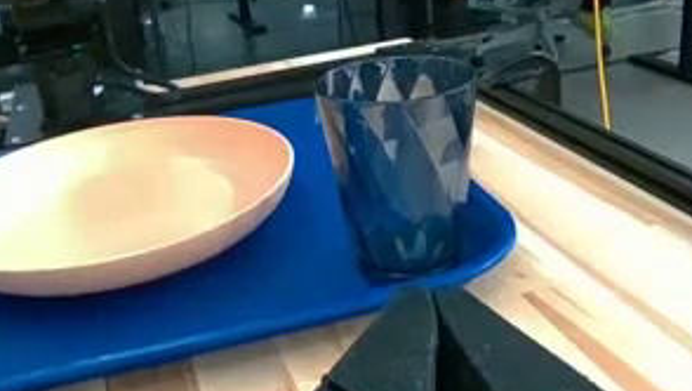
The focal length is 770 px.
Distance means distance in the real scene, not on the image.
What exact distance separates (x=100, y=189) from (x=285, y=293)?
0.729 ft

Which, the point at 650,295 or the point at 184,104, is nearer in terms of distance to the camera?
the point at 650,295

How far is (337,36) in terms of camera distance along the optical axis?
3522 mm

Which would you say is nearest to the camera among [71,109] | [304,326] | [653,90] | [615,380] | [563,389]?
[563,389]

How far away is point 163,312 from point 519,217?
0.759 feet

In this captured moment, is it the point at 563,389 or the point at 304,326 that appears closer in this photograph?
the point at 563,389

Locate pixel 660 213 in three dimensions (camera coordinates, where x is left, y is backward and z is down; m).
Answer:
(-0.203, -0.486, 0.011)

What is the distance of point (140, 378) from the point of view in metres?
0.384

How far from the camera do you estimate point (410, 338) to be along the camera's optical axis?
0.086 m

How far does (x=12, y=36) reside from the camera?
27.02 inches

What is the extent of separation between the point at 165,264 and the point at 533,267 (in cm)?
21.2

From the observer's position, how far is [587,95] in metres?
3.175

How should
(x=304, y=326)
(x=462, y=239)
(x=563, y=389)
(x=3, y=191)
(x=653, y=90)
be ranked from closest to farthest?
(x=563, y=389) < (x=304, y=326) < (x=462, y=239) < (x=3, y=191) < (x=653, y=90)

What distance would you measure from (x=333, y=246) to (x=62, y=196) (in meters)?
0.231

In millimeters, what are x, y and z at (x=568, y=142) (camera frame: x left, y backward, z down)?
(-177, -600, -42)

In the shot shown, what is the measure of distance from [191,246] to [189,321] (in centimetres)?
4.4

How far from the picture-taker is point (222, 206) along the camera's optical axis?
0.539 meters

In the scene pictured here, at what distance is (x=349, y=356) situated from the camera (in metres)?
0.081

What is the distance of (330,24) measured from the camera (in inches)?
138.78

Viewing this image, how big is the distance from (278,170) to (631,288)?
24.1 centimetres

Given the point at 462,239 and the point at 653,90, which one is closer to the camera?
the point at 462,239

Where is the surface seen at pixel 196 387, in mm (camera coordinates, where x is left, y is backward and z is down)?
(72, -372, 93)

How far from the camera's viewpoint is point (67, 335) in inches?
16.58
